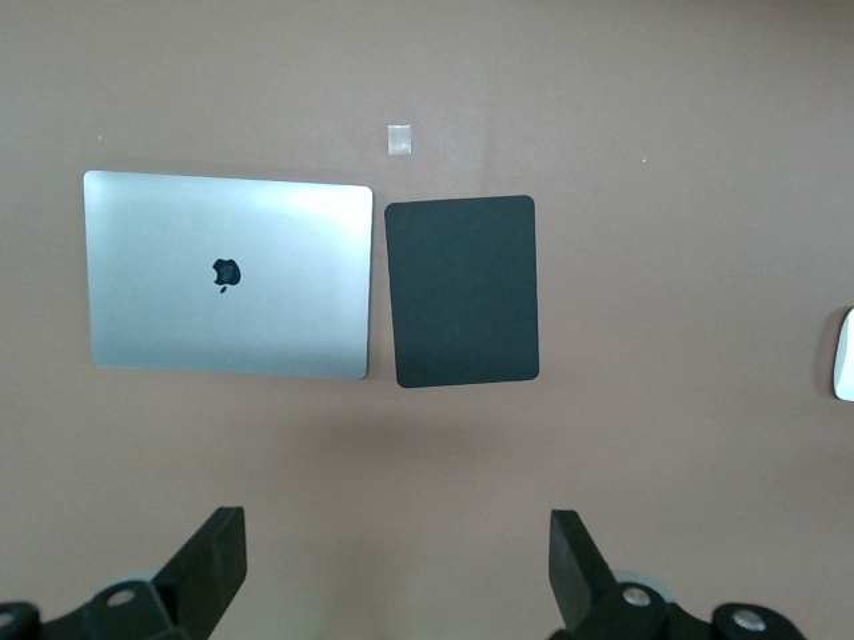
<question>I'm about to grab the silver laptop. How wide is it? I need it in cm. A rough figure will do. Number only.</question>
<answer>21</answer>
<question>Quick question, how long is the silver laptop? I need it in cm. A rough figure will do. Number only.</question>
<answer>30</answer>
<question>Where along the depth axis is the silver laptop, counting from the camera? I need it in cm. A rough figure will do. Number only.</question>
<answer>56</answer>
